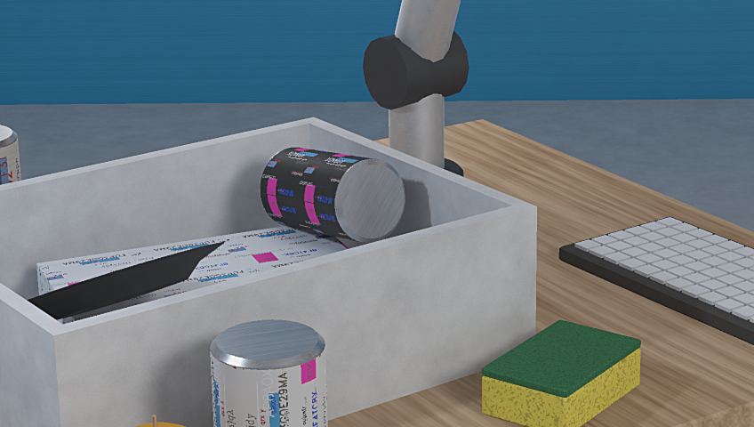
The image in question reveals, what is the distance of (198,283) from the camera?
147.3 cm

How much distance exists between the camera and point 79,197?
5.064 ft

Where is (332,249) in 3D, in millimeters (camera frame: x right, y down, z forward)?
(-36, 29, 1538)

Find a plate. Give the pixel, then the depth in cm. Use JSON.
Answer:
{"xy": [122, 284], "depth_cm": 132.8}

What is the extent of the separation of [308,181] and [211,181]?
126 millimetres

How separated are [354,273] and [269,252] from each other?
191 millimetres

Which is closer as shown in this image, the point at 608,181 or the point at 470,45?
the point at 608,181

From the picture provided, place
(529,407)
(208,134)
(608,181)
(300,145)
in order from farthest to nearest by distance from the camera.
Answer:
(208,134)
(608,181)
(300,145)
(529,407)

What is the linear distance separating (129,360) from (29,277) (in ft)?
0.977

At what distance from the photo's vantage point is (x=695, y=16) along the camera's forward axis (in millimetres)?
4687

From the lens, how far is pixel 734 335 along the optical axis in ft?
4.937

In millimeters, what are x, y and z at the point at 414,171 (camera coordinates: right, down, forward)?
(30, -34, 1543)

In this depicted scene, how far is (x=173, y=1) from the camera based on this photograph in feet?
15.464

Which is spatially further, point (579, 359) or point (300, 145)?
point (300, 145)

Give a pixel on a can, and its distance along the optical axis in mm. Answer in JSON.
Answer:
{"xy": [332, 194], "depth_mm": 1490}

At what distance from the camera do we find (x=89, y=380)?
1.251m

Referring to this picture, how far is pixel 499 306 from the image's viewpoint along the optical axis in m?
1.448

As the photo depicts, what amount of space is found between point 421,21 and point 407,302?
1.327ft

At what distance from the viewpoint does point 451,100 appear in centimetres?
477.6
